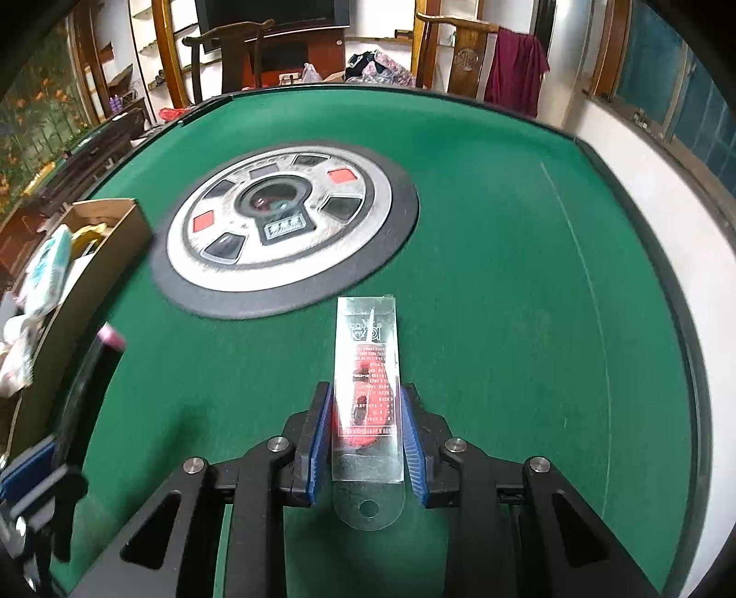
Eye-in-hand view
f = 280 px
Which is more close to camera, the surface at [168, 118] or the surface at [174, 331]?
The surface at [174, 331]

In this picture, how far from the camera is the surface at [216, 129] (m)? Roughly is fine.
0.33 m

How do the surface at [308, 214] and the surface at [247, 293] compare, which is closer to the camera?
The surface at [247, 293]

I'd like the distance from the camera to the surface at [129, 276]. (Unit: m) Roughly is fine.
0.17 m

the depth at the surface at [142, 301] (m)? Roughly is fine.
0.16 m

